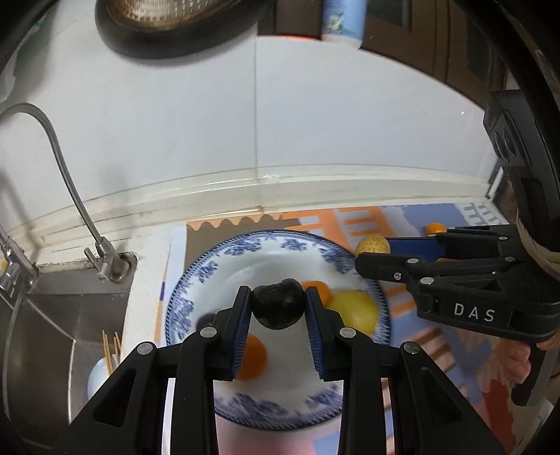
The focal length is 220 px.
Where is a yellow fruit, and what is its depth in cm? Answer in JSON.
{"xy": [356, 308], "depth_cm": 15.7}
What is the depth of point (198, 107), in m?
0.214
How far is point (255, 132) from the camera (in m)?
0.255
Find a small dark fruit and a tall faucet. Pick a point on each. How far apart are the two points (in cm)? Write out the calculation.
Small dark fruit: at (277, 305), depth: about 10.4 cm
Tall faucet: at (111, 266), depth: about 22.0 cm
Gap in the image plane: about 21.8 cm
Depth gap = 22.0 - 10.4 = 11.6 cm
Distance = sqrt(gap in the image plane^2 + depth gap^2) = sqrt(21.8^2 + 11.6^2) = 24.7 cm
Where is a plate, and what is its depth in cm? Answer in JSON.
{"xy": [288, 397], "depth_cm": 13.7}
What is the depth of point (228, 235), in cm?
27.1
